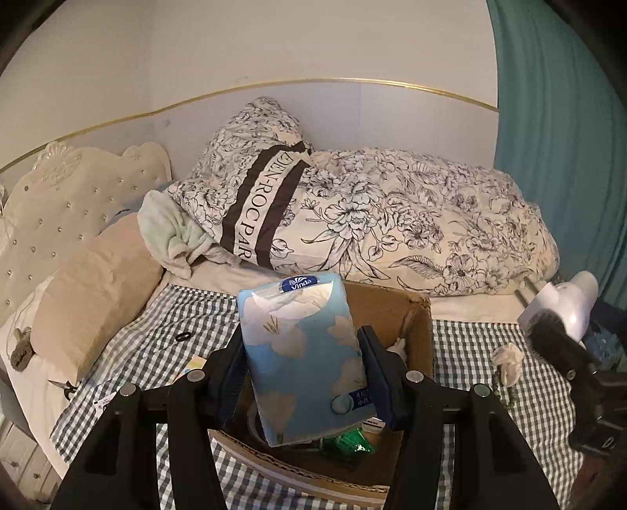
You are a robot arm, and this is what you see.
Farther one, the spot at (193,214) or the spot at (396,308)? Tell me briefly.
The spot at (193,214), by depth.
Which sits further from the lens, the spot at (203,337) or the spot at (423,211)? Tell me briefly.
The spot at (423,211) is the farther one.
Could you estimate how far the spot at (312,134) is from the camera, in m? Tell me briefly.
The spot at (312,134) sits about 1.081 meters away.
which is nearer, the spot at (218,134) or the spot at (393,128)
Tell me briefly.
The spot at (218,134) is the nearer one.
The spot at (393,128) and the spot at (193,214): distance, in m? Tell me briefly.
It's about 0.966 meters.
